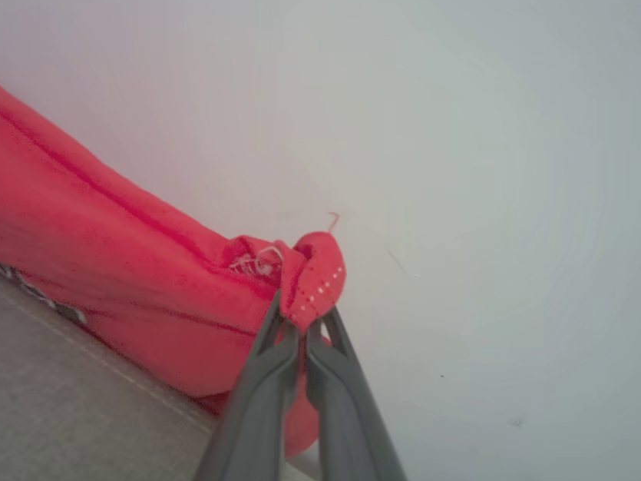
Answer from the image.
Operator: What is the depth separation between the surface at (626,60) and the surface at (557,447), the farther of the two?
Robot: 12 centimetres.
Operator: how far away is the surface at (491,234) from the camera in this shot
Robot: 20 centimetres.
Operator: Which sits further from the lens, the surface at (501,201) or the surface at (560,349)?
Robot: The surface at (560,349).
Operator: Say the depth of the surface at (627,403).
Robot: 23 centimetres.
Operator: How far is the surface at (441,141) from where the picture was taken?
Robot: 18 centimetres.
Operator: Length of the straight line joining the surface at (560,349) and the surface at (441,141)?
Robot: 14 centimetres.
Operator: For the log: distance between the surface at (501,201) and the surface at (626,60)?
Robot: 7 centimetres.
